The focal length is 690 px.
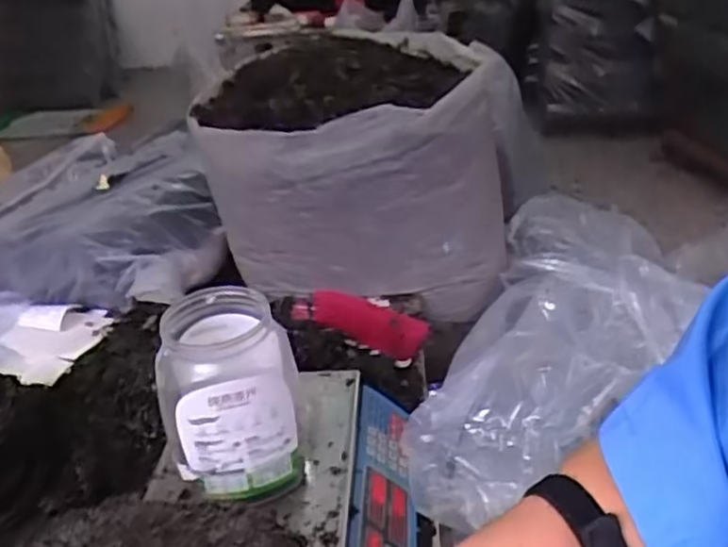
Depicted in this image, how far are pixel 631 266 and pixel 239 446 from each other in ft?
2.724

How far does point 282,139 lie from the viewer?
3.306 feet

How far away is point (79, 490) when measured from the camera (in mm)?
869

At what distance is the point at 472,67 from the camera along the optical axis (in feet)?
4.258

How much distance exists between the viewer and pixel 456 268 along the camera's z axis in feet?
4.123

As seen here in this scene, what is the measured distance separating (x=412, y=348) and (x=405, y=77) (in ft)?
1.678

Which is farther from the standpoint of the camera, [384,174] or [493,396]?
[384,174]

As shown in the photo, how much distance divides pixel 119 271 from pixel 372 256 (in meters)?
0.436

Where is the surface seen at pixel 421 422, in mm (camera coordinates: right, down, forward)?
(73, 188, 868)

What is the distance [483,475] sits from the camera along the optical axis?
0.802m

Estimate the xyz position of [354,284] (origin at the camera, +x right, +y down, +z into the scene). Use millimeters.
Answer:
(-17, 19, 1200)

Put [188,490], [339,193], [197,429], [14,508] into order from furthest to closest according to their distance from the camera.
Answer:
1. [339,193]
2. [14,508]
3. [188,490]
4. [197,429]

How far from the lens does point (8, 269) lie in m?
1.261

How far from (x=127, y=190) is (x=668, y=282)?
1.029 meters

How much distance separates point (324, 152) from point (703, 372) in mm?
775

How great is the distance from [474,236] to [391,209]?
28.6 centimetres

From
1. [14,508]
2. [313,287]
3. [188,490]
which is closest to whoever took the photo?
[188,490]

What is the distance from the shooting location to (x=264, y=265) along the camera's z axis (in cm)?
124.0

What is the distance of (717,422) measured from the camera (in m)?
0.339

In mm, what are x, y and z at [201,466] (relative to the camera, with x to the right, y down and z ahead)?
(-165, 195, 695)

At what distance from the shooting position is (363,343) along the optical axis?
1070 millimetres

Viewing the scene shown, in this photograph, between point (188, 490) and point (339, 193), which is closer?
point (188, 490)

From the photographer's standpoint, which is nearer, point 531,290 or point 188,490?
point 188,490
